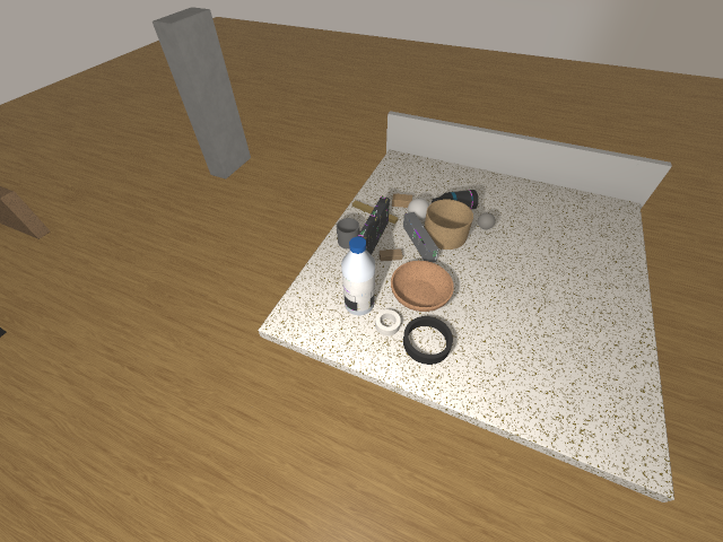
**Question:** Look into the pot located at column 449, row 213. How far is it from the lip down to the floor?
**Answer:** 6.5 centimeters.

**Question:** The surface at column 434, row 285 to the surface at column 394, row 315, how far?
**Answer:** 13.1 centimeters.

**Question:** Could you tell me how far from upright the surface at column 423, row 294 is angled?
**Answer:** 90°.

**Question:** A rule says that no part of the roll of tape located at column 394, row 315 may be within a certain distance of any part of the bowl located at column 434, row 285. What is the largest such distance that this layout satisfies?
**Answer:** 2.1 centimeters.

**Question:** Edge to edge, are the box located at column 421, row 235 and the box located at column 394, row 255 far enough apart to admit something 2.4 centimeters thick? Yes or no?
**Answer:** Yes.

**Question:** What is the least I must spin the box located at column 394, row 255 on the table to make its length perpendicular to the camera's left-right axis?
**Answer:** 86°.

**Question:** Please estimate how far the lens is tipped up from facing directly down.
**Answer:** 41°.

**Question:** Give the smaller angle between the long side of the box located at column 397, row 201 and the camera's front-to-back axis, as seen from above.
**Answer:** 80°.

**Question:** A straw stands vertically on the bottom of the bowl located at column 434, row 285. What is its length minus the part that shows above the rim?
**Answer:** 3.2 centimeters.

